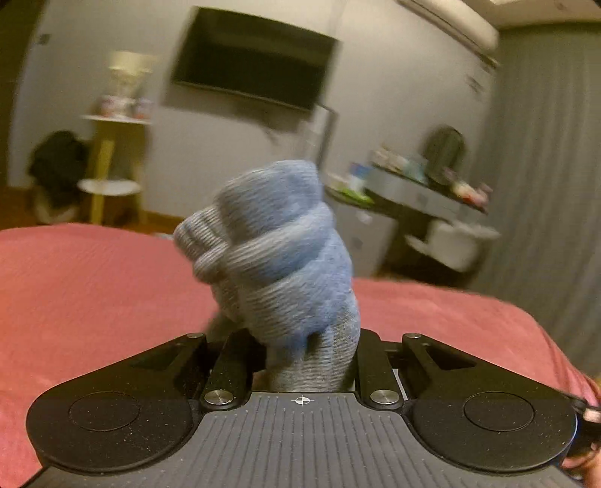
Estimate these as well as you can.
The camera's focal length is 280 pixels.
Prompt: Ranking the spot at pixel (372, 98) and the spot at pixel (521, 272) by distance from the camera, which comes out farther? Tell me briefly.
Response: The spot at pixel (372, 98), I'd say.

Prompt: depth of the spot at pixel (211, 58)
Measure in m. Tell me briefly.
Response: Roughly 1.36 metres.

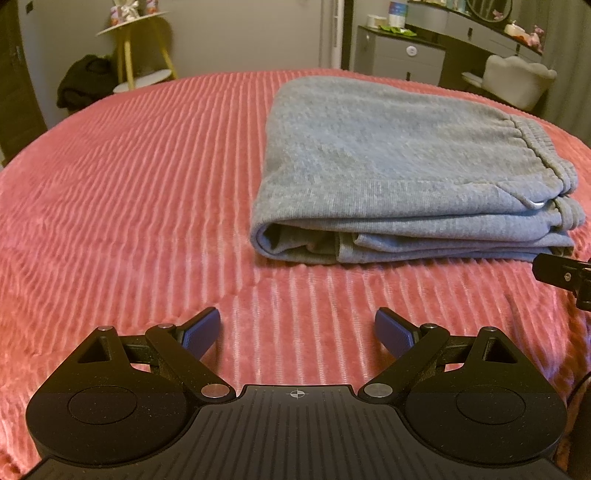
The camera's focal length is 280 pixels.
Prompt: Ranking the spot at pixel (431, 262) and the spot at pixel (185, 66) by distance from the camera, which comes out farther? Tell me briefly.
Response: The spot at pixel (185, 66), I'd say.

Prompt: depth of the spot at pixel (235, 108)
Measure in m. Tell me briefly.
Response: Roughly 0.36 metres.

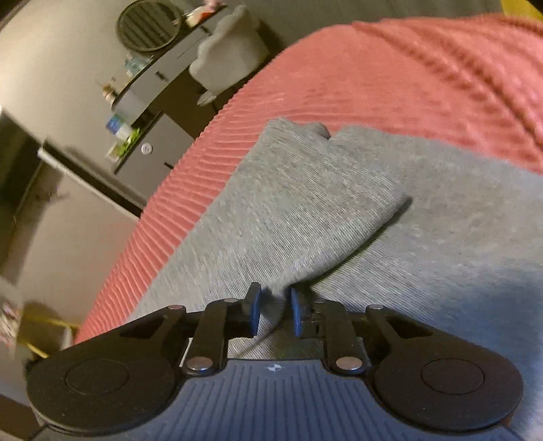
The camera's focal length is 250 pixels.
Prompt: Ranking the spot at pixel (303, 60) and the spot at pixel (490, 164) by distance from the camera, which comes out farther? Tell me briefly.
Response: The spot at pixel (303, 60), I'd say.

Prompt: depth of the spot at pixel (85, 197)
Measure in m. Tell me briefly.
Response: Roughly 1.32 metres.

